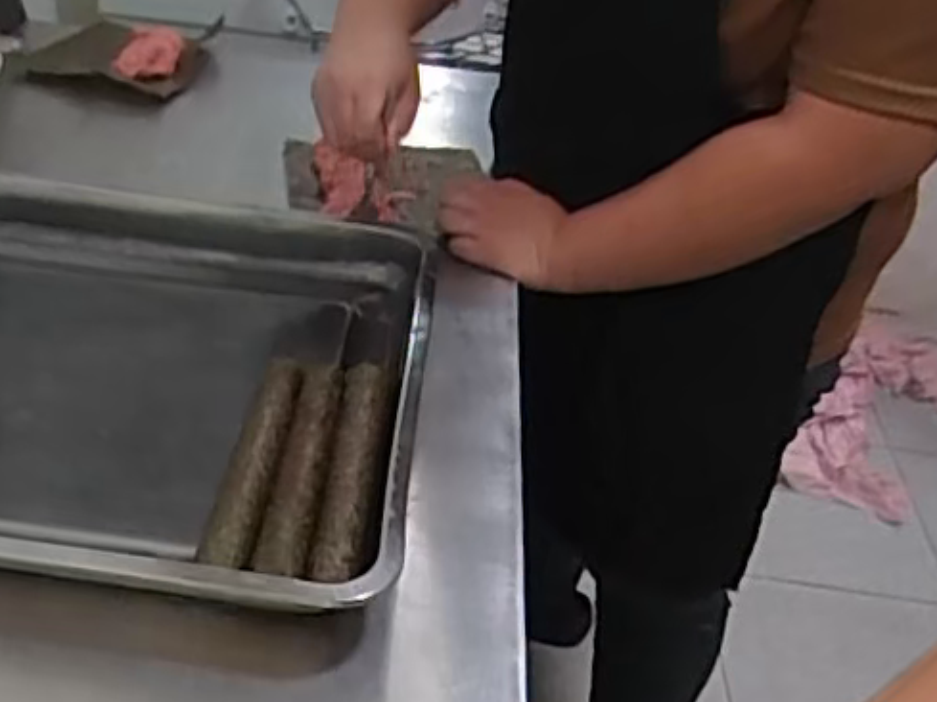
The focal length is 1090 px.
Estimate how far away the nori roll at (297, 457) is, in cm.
64.8
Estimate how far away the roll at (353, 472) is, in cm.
64.4
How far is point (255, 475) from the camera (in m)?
0.649
